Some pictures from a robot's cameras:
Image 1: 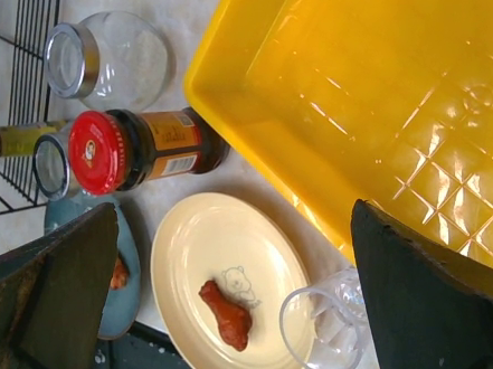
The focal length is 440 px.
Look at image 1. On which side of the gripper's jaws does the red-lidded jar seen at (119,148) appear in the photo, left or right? left
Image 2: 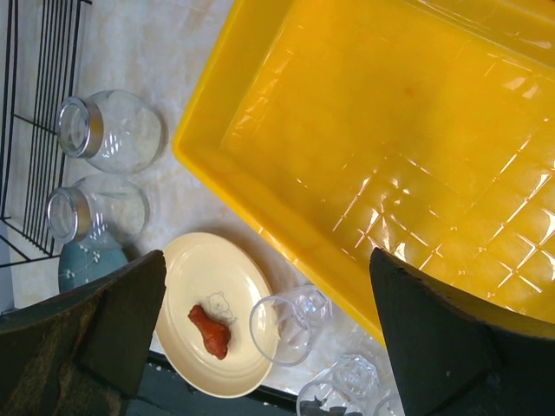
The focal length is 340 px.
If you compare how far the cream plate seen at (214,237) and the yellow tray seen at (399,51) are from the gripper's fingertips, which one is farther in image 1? the cream plate
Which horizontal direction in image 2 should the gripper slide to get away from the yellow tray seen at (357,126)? left
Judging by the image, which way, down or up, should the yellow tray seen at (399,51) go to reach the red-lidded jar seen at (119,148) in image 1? down
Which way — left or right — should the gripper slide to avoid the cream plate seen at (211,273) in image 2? right
